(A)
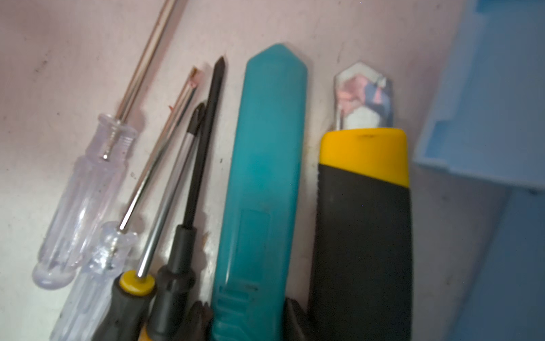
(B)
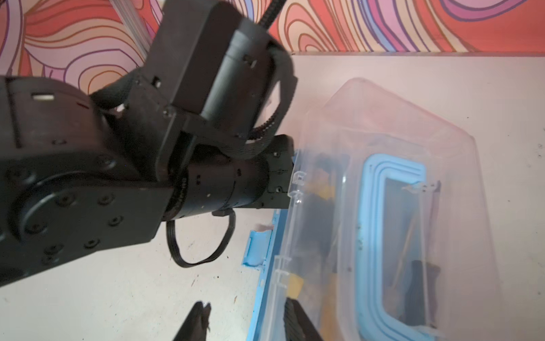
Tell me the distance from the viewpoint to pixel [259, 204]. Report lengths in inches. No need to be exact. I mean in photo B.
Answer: 9 inches
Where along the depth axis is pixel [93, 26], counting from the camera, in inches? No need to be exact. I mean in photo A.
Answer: 4 inches
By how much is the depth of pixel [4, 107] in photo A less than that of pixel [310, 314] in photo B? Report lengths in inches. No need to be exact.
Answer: 5 inches
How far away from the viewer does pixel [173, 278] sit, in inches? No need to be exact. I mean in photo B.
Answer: 13 inches
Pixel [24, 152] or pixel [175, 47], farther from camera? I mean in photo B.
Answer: pixel [175, 47]
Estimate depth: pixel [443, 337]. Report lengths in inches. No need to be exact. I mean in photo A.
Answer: 4 inches
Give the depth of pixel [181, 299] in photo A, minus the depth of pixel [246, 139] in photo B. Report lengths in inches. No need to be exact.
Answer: -2 inches
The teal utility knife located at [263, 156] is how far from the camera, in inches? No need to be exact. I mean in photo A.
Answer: 3 inches
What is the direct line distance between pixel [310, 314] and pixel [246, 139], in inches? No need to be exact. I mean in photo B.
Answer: 7 inches
